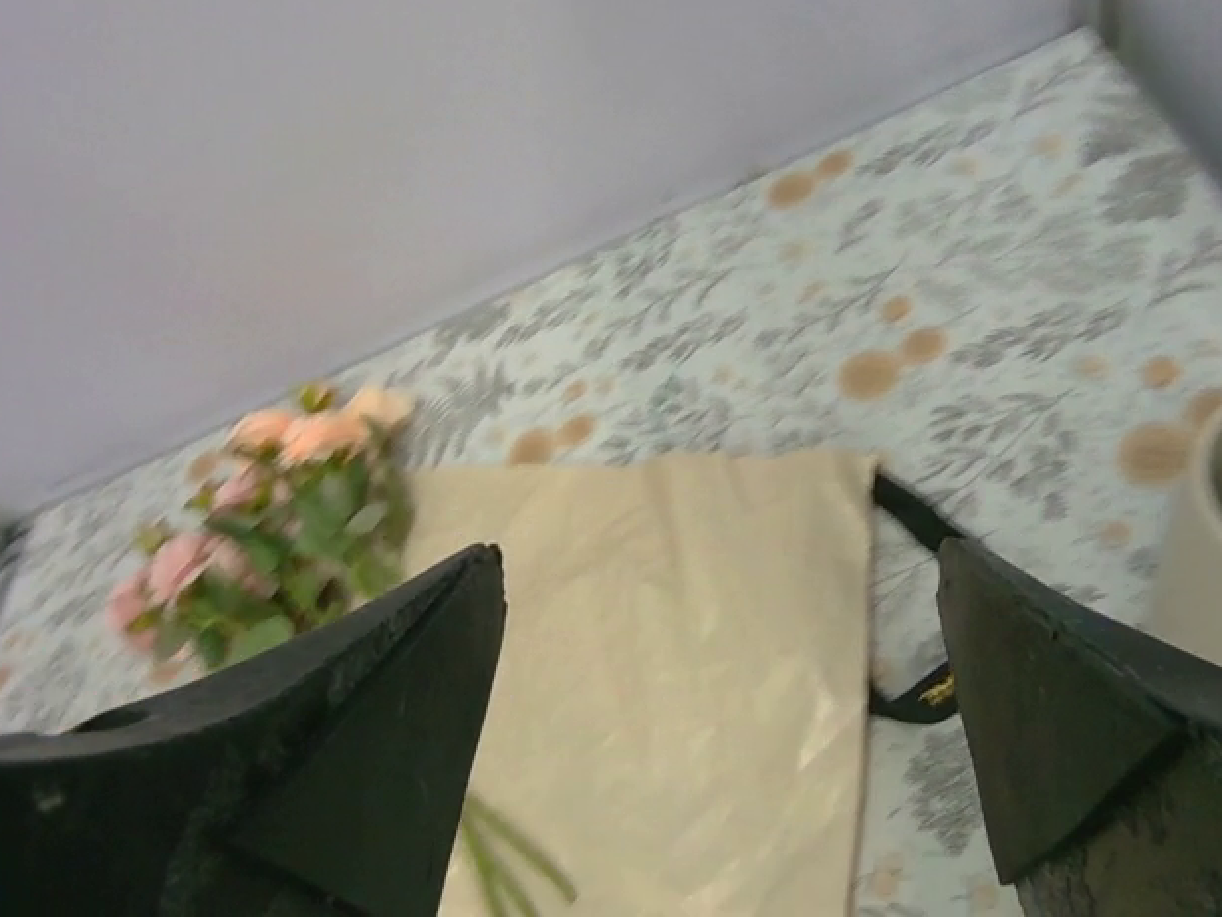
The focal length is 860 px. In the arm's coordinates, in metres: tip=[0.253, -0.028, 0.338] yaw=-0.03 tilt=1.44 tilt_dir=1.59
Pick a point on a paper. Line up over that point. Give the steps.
Paper: pixel (677, 707)
Spot straight below the gripper: (990, 826)
Error right in the image ≈ -0.165 m
Error up in the image ≈ 0.073 m
Image right, in the arm's axes = (cos(yaw), sin(yaw)) = (cos(-0.03), sin(-0.03)) = (1.000, -0.030)
Image up, in the arm's axes = (-sin(yaw), cos(yaw)) = (0.030, 1.000)
Move = error right * image right + error up * image up = -0.165 * (1.000, -0.030) + 0.073 * (0.030, 1.000) = (-0.163, 0.078) m
Target = tip + move = (0.253, -0.028) + (-0.163, 0.078) = (0.090, 0.050) m
Distance to move = sqrt((-0.163)^2 + 0.078^2) = 0.181 m
Lined up before moving (within 0.02 m)? 0.181 >= 0.02, so no
